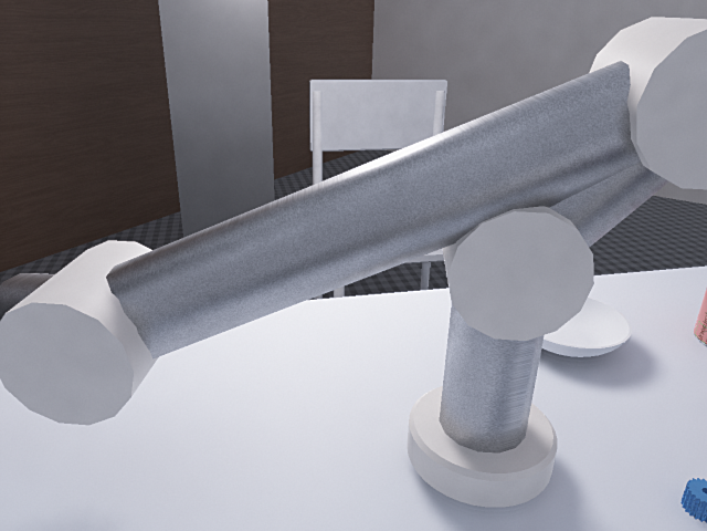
The surface at (692, 141) is at a depth of 33.7 cm.
Relative to the camera, the surface at (23, 188) sits at a depth of 240.1 cm.
Comparing the surface at (57, 176) with the surface at (639, 423), the object at greater depth is the surface at (57, 176).
For the surface at (496, 235) versus the surface at (399, 428), closer to the camera is the surface at (496, 235).
Taking depth into account, the surface at (23, 188) and the surface at (57, 176) are 15.6 cm apart.
